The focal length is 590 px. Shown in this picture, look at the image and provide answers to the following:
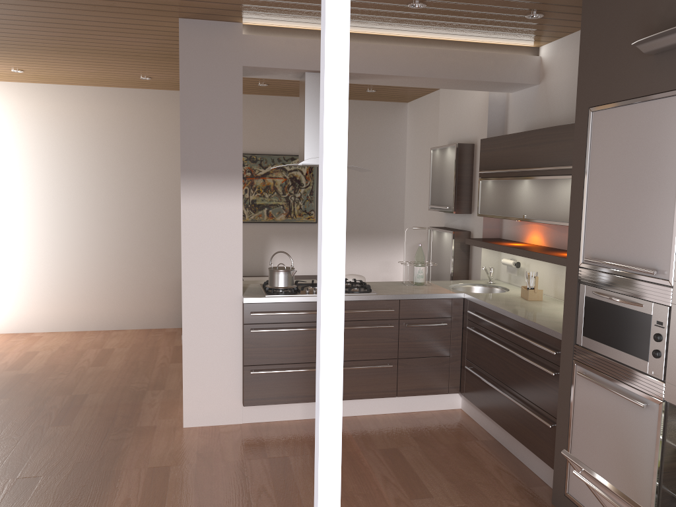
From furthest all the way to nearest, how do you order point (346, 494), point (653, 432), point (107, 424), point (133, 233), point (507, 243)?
point (133, 233), point (507, 243), point (107, 424), point (346, 494), point (653, 432)

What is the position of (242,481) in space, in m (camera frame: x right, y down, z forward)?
(-0.54, 1.28, 3.29)

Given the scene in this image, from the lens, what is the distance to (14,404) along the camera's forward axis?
14.3 ft

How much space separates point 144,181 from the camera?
656 centimetres

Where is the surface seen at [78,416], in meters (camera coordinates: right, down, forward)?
(-1.85, 1.16, 4.16)

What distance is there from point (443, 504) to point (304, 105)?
2.64m

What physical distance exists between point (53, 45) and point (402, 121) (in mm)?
3956

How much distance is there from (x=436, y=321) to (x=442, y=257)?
1.17 meters

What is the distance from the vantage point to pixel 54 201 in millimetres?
6381

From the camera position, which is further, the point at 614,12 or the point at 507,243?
the point at 507,243

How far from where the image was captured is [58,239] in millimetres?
6435

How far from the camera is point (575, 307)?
9.53ft

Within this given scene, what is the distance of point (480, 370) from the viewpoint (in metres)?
4.00

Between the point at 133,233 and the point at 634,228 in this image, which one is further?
the point at 133,233

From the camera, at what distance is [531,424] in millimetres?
3376

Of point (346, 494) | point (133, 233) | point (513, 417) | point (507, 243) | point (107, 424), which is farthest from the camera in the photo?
point (133, 233)

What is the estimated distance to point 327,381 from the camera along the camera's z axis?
1.94 ft

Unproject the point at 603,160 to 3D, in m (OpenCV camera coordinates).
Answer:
(1.23, -0.43, 2.71)

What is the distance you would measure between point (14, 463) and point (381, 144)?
5.08 m

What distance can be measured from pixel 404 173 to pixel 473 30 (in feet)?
11.1

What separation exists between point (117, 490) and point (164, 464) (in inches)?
13.6

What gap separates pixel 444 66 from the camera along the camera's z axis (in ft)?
13.5

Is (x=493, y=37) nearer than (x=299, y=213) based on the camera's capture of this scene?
Yes
